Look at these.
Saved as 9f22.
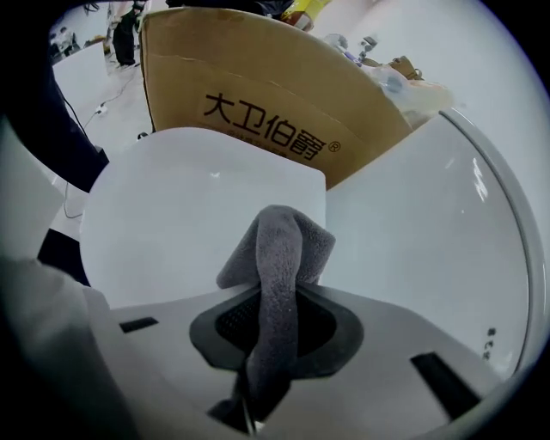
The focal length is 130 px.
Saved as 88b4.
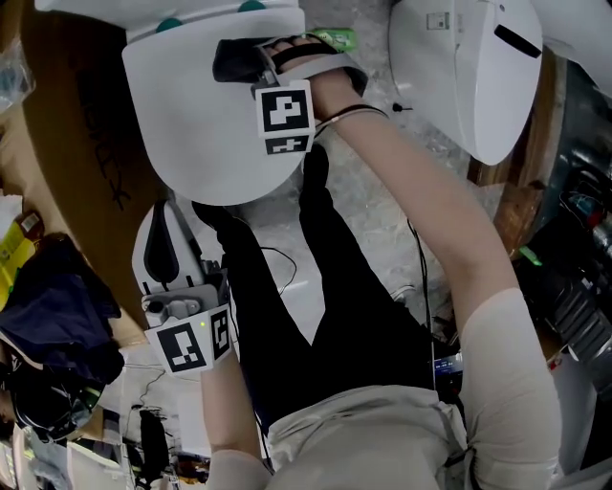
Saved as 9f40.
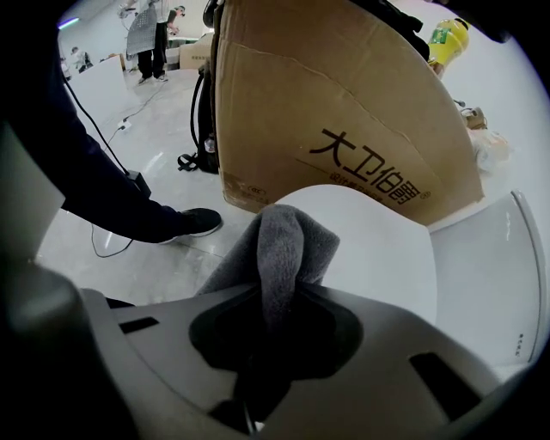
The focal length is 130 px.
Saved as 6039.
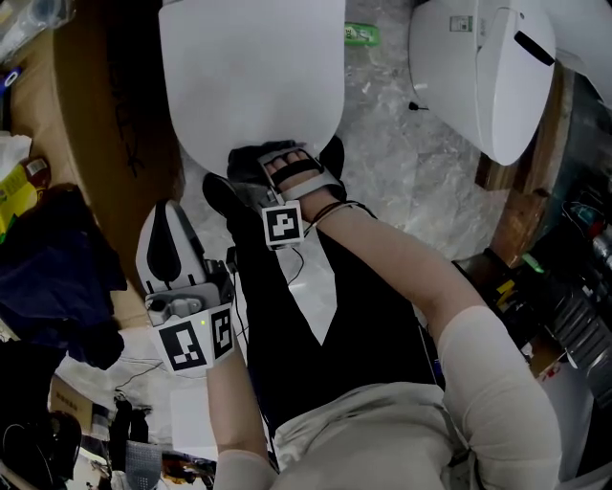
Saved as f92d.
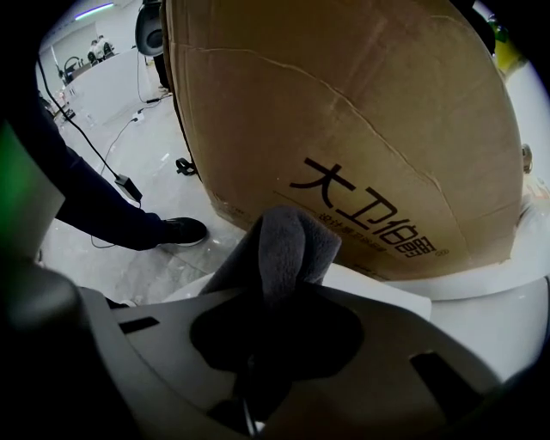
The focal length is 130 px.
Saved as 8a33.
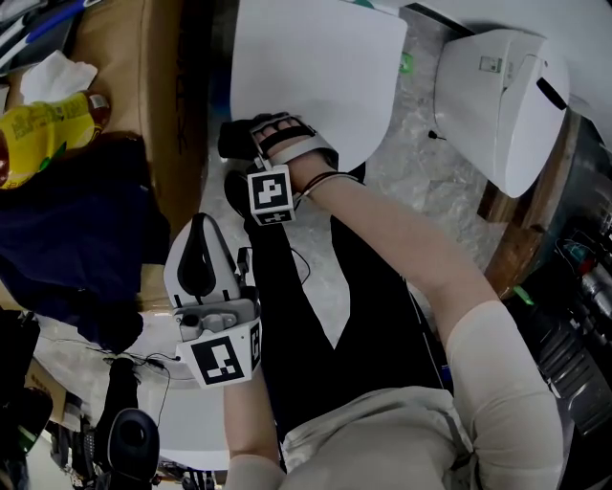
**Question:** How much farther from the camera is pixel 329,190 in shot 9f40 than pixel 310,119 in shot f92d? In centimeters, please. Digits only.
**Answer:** 5.9

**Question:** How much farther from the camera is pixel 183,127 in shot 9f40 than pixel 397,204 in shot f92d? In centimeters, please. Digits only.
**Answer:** 47.5

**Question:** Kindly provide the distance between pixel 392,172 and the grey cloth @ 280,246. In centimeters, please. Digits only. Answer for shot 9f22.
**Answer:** 20.3

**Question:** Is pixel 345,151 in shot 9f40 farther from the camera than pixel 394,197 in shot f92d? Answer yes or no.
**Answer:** Yes.

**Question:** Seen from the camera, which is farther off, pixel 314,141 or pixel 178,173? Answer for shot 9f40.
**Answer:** pixel 178,173

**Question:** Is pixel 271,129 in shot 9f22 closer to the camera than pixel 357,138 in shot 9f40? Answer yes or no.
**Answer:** No.

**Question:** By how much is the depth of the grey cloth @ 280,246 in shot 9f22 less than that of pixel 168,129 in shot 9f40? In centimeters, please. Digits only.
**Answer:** 49.8

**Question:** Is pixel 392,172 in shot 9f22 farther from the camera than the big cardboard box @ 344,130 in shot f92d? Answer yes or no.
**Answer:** Yes.

